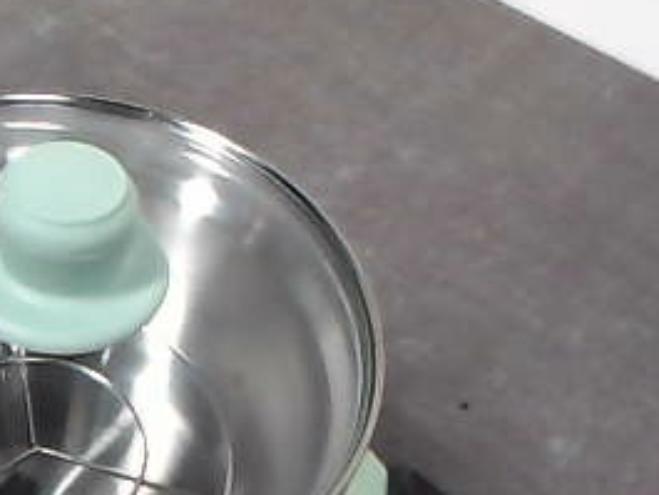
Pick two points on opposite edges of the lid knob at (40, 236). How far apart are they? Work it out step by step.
Real span ≈ 4.4 cm
Opposite edges: (5, 166), (97, 348)
Span in the image = √((97 − 5)² + (348 − 166)²) = 204 px
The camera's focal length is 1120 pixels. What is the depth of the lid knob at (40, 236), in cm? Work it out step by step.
Depth = focal length × real span ÷ span in the image = 1120 × 4.4 ÷ 204 = 24.2 cm
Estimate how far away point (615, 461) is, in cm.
44.2
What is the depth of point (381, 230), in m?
0.52
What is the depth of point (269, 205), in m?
0.30
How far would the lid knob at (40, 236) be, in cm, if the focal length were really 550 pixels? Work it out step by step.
Depth = focal length × real span ÷ span in the image = 550 × 4.4 ÷ 204 = 11.9 cm
